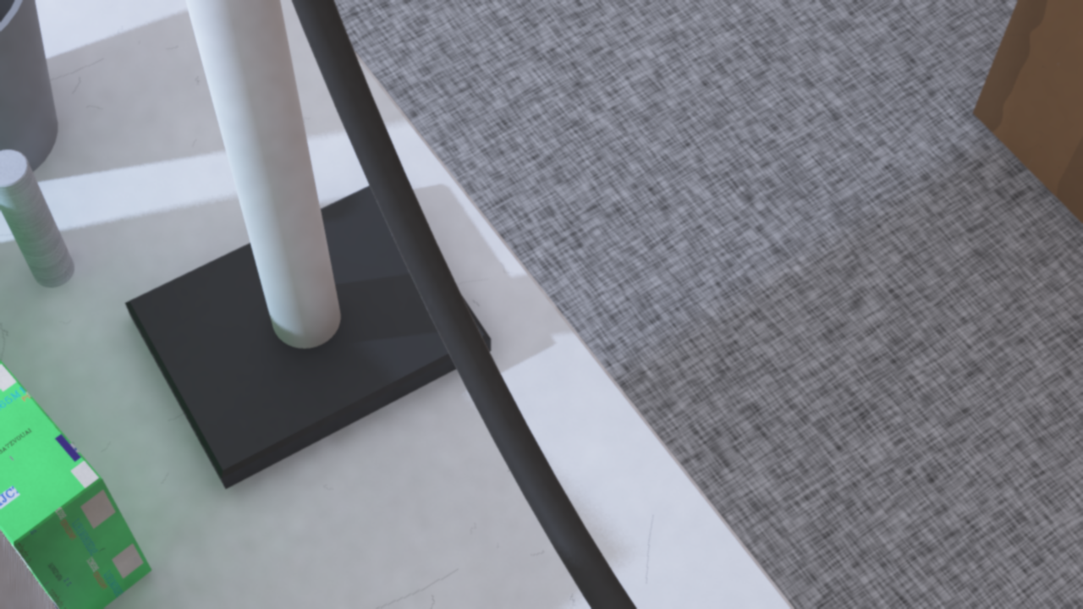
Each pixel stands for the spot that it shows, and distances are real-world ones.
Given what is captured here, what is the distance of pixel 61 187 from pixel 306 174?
0.201 meters

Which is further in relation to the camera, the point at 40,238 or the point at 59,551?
the point at 40,238

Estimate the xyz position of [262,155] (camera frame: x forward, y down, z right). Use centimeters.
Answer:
(56.9, -5.1, -9.5)

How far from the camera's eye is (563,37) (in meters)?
1.759

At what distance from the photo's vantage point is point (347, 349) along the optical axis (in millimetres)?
691

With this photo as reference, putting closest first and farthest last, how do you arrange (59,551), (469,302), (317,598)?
1. (59,551)
2. (317,598)
3. (469,302)

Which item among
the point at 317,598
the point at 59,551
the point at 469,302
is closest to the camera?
the point at 59,551

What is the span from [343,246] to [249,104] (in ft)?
0.581

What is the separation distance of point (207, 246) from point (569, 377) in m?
0.171

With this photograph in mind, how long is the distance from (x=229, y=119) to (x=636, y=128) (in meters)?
1.172

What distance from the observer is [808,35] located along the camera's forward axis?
5.791 ft

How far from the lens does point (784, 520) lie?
4.896ft

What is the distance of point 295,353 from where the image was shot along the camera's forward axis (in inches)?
27.18

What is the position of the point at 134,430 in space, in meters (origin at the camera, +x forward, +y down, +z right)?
(0.689, 0.052, -0.168)

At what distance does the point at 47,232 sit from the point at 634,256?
0.983m

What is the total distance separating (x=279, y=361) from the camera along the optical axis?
0.688 m

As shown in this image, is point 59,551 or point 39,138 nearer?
point 59,551

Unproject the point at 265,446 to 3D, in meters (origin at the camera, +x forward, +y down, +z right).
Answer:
(0.669, 0.057, -0.111)

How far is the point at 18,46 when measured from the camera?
67.8 centimetres

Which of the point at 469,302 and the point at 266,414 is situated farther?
the point at 469,302

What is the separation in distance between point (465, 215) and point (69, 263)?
17.3cm

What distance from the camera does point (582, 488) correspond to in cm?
67.8

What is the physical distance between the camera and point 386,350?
0.691 meters
